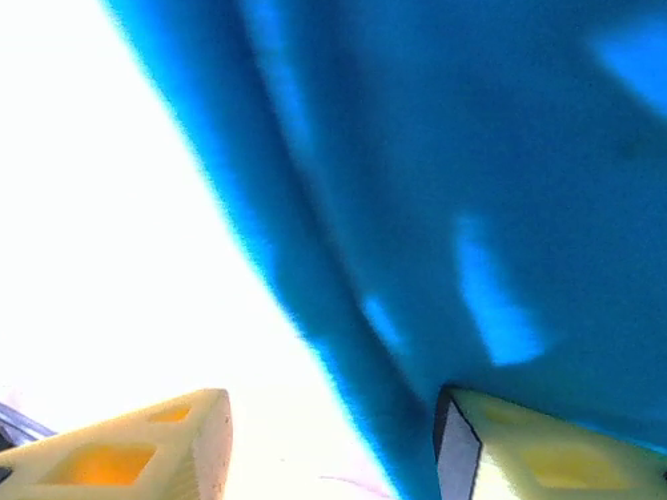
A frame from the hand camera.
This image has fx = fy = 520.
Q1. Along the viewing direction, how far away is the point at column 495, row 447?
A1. 7.0 centimeters

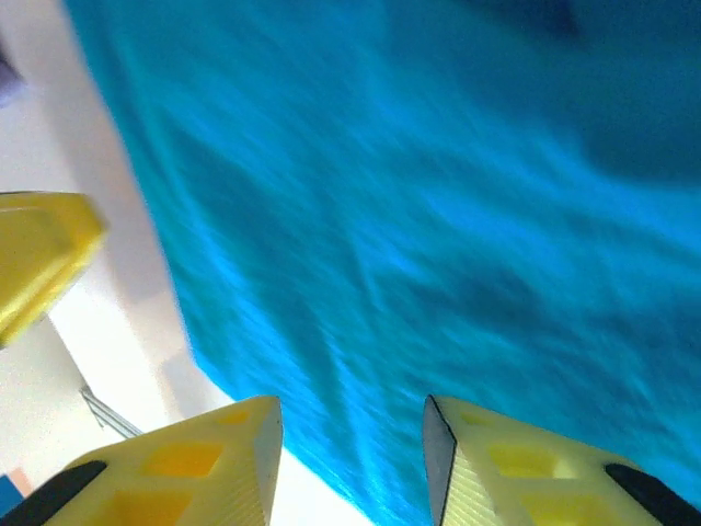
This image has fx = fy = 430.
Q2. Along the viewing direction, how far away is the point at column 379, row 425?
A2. 16.0 centimeters

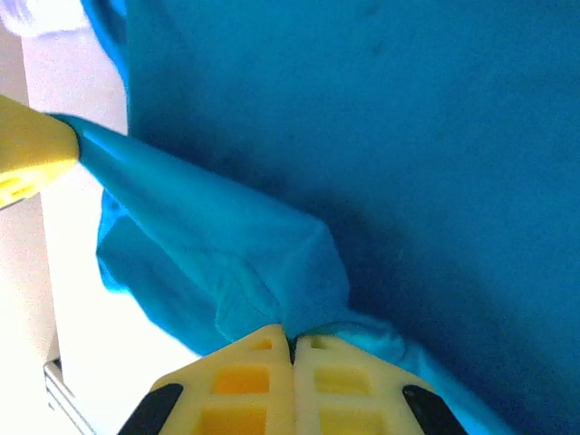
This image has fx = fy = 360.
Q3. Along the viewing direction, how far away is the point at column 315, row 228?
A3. 12.4 centimeters

